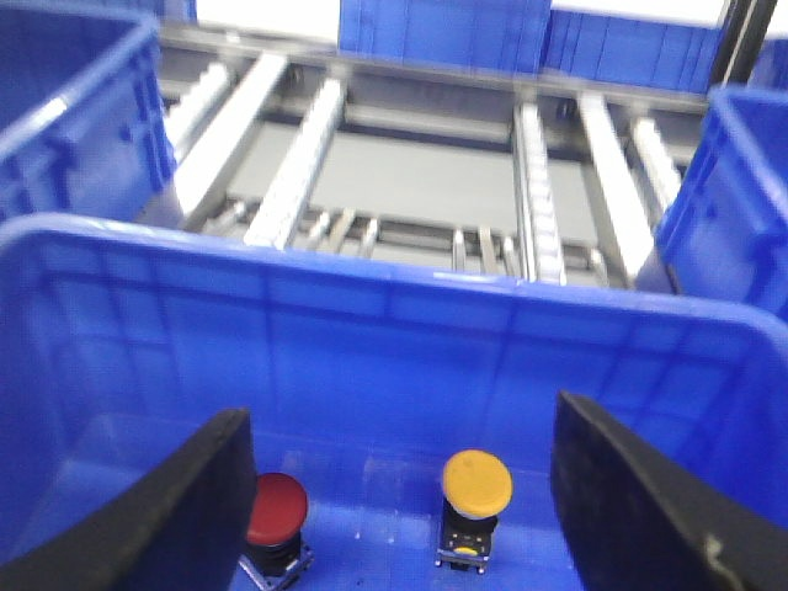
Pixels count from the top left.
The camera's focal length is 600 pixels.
Prompt: Suppose a hand passes sideways just in front of the lens, blocking the yellow button at (477, 480) later than the red button at (280, 501). From which side, left or right, did it enter?
Response: left

Prompt: Working rightmost-first in the camera view, which should be grasped before the other, the yellow button at (477, 480) or the red button at (280, 501)?
Response: the yellow button

